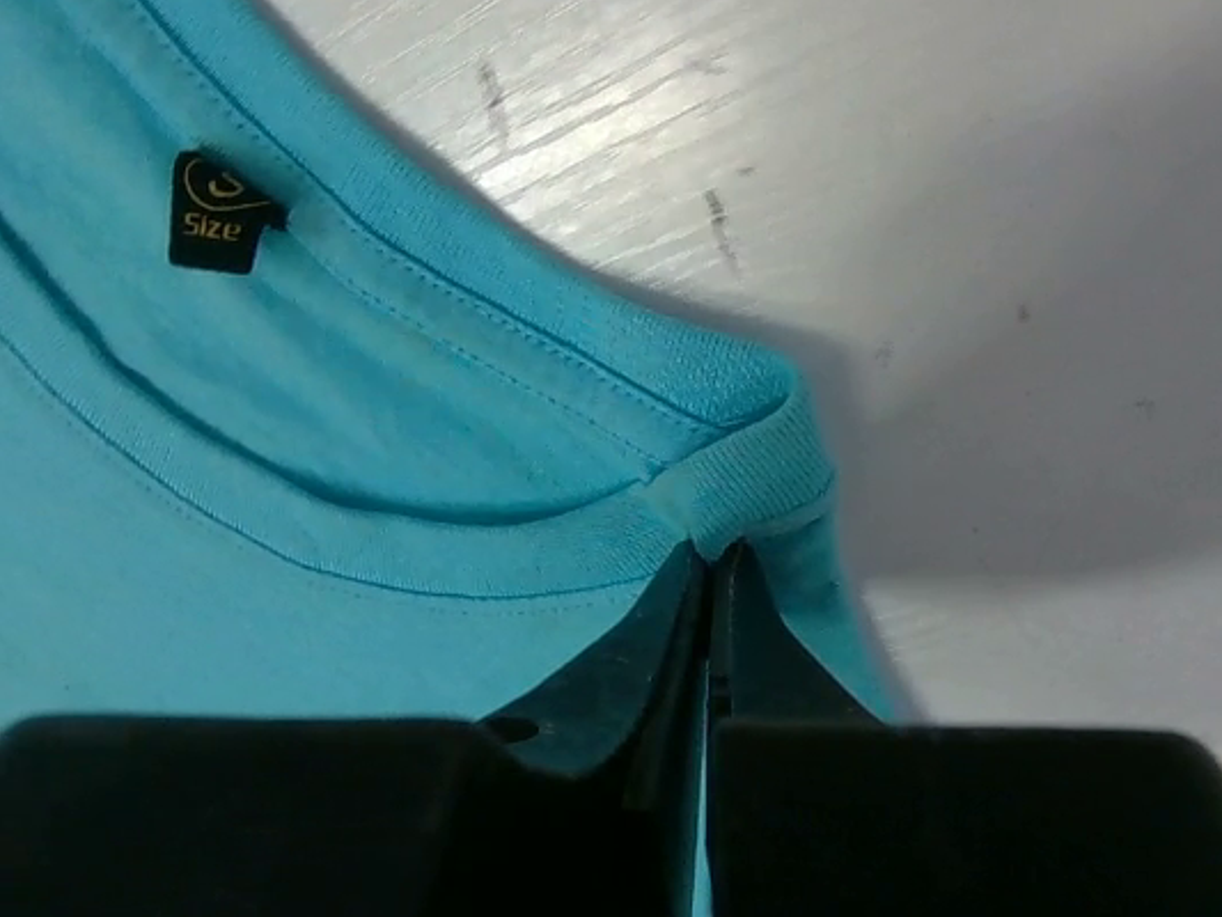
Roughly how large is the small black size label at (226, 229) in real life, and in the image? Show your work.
Actual size: about 1.5 cm
Edges: (224, 271), (231, 168)
Size in the image = sqrt((231 - 224)^2 + (271 - 168)^2) = 103 px
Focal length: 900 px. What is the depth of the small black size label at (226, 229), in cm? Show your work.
Depth = focal length * actual size / size in the image = 900 * 1.5 / 103 = 13.1 cm
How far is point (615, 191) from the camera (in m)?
0.124
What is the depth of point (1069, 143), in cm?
10.9
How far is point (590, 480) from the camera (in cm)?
14.7
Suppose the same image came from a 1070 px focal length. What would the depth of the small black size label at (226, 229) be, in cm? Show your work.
Depth = focal length * actual size / size in the image = 1070 * 1.5 / 103 = 15.6 cm
